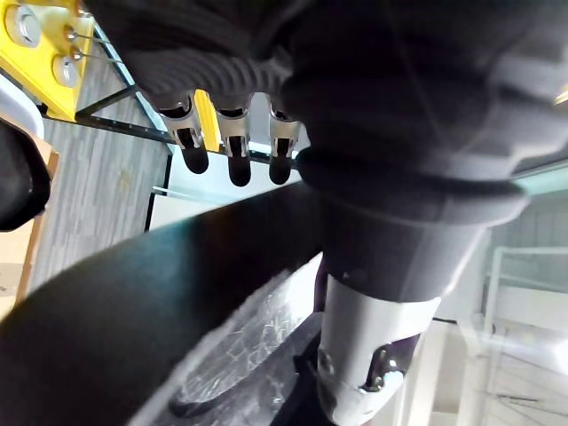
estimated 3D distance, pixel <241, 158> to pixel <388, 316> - 138 mm
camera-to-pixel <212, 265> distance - 105 mm
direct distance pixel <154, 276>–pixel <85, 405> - 39 mm
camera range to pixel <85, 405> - 69 mm
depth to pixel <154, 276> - 97 mm
